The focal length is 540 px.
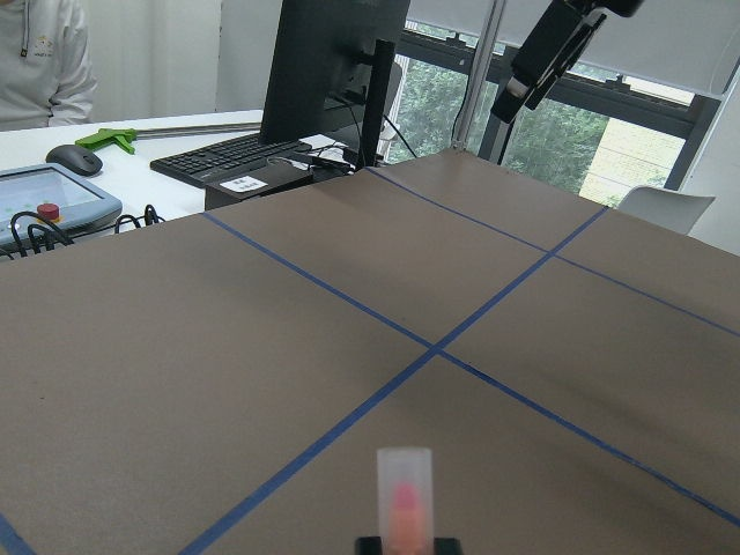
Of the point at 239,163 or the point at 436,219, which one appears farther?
the point at 239,163

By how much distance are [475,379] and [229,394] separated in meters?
0.251

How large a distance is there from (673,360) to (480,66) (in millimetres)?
832

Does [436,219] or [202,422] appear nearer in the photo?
[202,422]

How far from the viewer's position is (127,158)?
1.156m

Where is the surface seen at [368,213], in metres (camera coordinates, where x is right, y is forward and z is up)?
(-0.003, 0.892, 0.111)

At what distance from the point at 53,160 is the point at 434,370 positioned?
35.17 inches

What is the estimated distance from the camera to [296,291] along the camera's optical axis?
63.8cm

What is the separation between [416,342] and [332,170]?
0.698 metres

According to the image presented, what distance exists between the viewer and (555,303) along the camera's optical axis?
747 mm

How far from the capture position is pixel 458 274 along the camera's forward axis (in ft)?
2.499

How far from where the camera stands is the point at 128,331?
51.8 centimetres

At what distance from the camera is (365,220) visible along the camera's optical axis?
0.861 m

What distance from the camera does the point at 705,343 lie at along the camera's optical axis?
732 mm

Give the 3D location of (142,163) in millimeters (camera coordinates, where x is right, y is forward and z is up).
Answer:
(-486, 1148, 249)

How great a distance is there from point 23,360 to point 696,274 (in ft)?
3.289

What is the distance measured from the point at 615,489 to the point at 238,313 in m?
0.400

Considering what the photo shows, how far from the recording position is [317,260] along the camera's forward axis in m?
0.716

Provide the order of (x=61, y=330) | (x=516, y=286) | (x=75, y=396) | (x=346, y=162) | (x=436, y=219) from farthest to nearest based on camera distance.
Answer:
1. (x=346, y=162)
2. (x=436, y=219)
3. (x=516, y=286)
4. (x=61, y=330)
5. (x=75, y=396)

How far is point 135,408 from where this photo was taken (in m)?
0.438

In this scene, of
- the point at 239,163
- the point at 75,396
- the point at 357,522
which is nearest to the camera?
the point at 357,522

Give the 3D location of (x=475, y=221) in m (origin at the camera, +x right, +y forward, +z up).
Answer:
(0.188, 0.957, 0.104)
